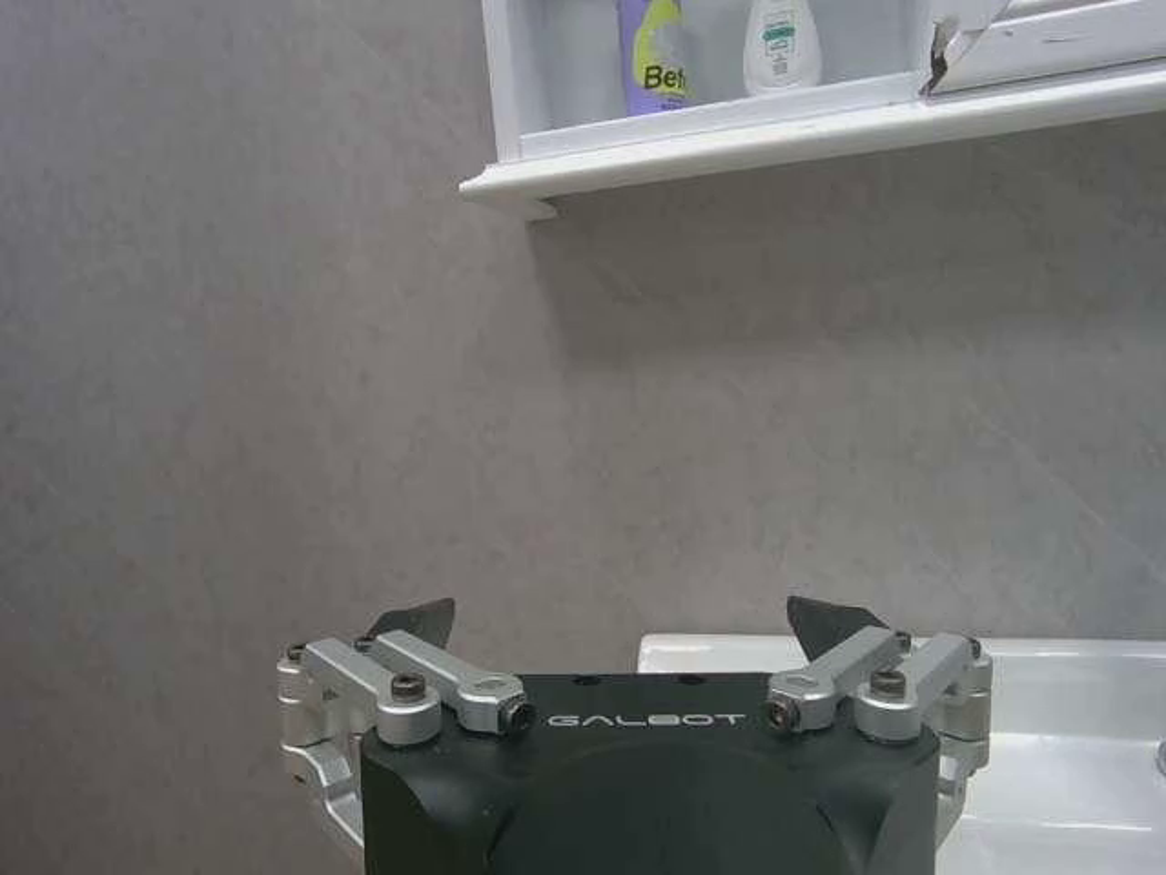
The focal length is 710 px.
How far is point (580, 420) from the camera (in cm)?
61.7
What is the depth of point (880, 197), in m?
0.53
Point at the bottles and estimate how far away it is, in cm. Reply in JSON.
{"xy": [654, 33], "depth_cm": 48.1}
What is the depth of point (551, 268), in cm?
60.0
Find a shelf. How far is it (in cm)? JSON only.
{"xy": [729, 137], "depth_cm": 43.8}
